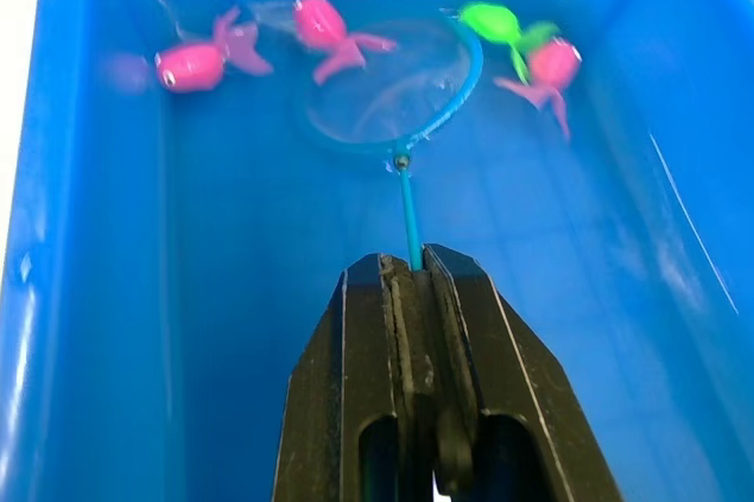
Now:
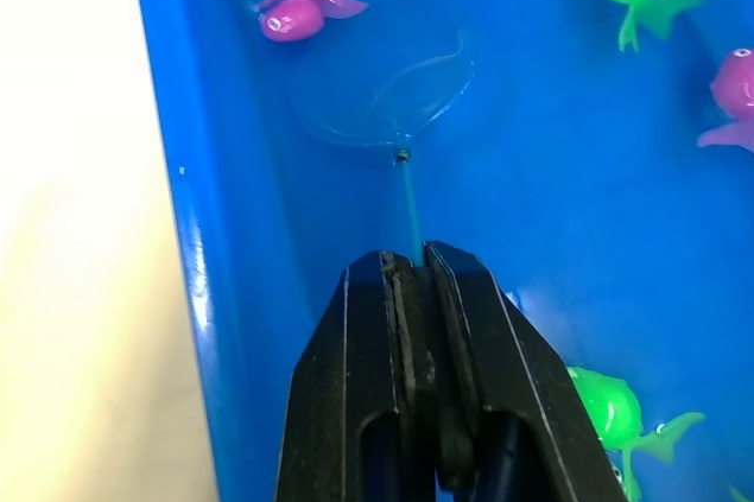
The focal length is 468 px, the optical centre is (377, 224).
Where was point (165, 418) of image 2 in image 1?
out of view
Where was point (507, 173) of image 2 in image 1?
hidden
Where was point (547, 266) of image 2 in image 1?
hidden
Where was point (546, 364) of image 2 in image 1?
on the gripper
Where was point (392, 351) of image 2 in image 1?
on the gripper
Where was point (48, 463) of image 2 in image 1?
out of view
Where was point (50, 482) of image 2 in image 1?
out of view
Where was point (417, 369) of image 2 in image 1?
on the gripper
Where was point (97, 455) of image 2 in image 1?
out of view
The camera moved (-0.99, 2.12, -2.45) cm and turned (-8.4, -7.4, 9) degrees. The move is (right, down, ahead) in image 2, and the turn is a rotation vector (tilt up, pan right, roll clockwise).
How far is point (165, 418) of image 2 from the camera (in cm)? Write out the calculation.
In image 1: out of view, so can't triangulate
Estimated depth ≈ 15.9 cm
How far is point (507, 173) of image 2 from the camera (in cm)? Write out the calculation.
In image 1: hidden, so can't triangulate
Estimated depth ≈ 15.2 cm
